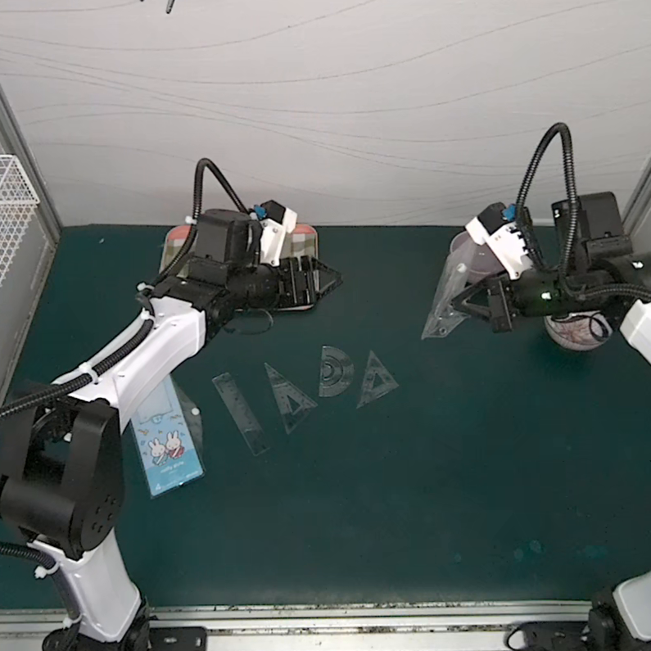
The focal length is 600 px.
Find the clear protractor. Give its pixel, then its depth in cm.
(335, 370), 102.9 cm
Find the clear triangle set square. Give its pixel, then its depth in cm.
(376, 390), 100.7 cm
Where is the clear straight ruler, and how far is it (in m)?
(227, 388), 1.008 m
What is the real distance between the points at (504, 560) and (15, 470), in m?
0.650
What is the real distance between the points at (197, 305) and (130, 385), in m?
0.134
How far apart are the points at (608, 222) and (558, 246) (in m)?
0.057
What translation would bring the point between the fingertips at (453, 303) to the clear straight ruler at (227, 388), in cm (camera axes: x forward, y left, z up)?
21.5, 33.3, -14.9
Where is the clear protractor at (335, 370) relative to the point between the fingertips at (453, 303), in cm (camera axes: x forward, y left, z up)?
23.6, 15.0, -12.2
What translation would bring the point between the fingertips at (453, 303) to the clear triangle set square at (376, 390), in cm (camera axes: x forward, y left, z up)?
21.4, 8.2, -15.2
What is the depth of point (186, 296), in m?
0.659
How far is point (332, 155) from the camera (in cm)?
115.4
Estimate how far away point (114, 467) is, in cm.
48.9
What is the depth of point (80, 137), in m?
1.089
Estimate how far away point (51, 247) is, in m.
1.249
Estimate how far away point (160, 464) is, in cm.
90.9
